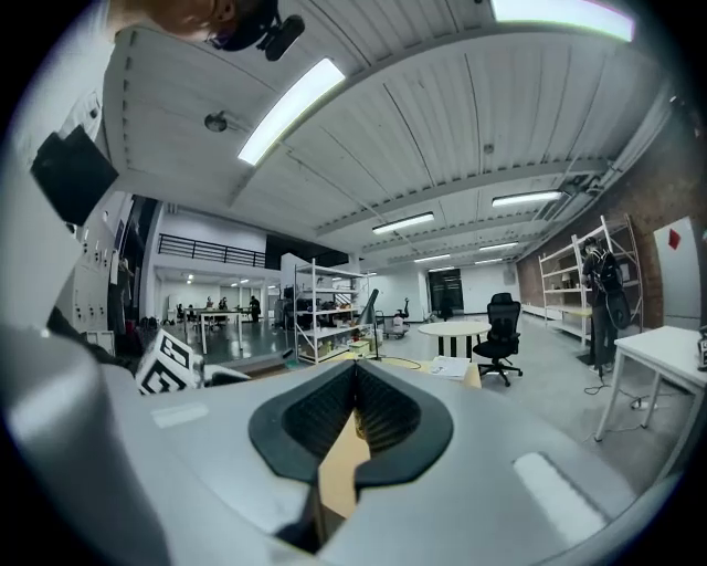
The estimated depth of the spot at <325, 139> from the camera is 1.42 metres.
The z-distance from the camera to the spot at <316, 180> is 2.06 metres.
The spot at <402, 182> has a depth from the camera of 2.17 metres.
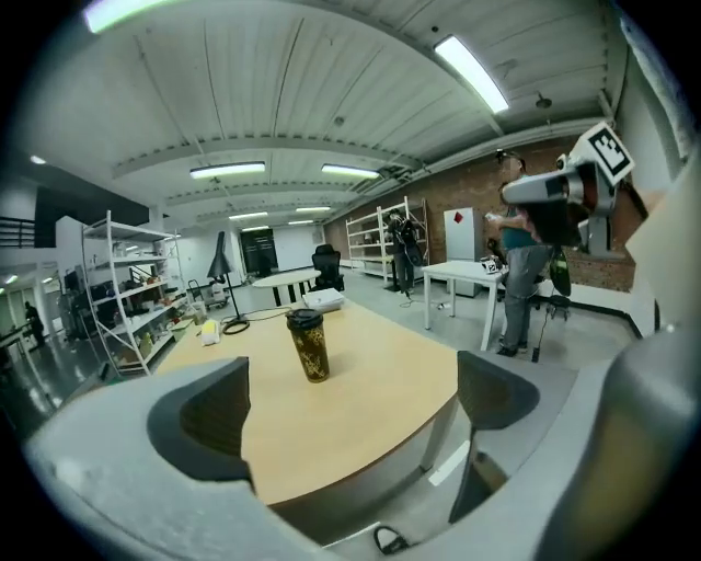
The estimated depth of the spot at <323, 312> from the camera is 0.82 metres.
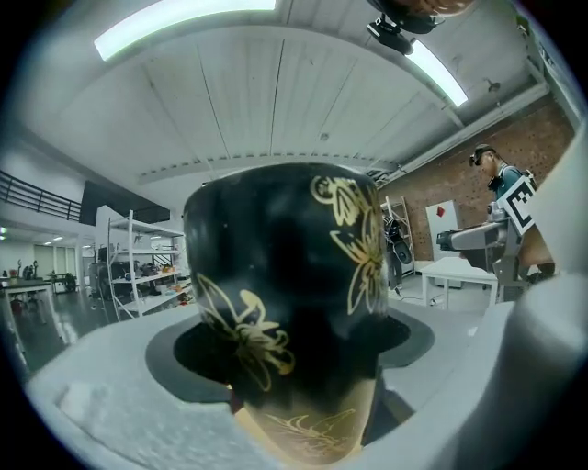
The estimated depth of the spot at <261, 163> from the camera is 2.13 metres.
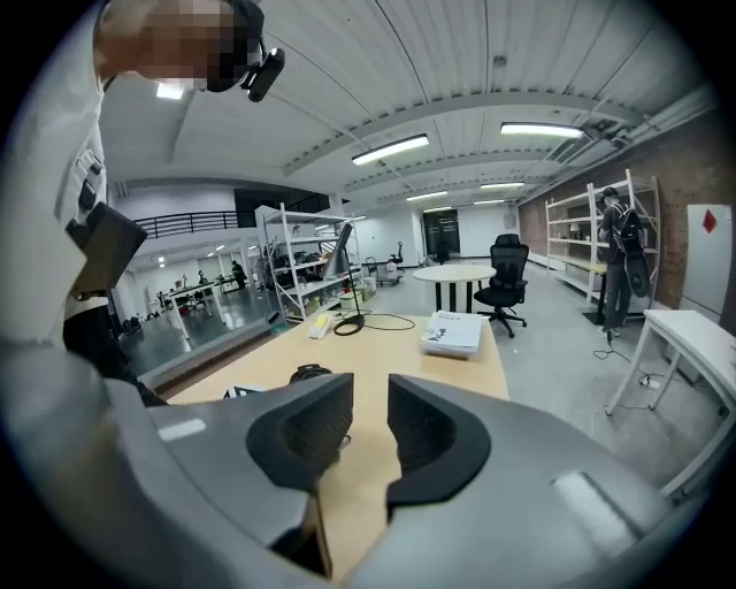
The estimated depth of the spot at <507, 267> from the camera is 1.74 metres.
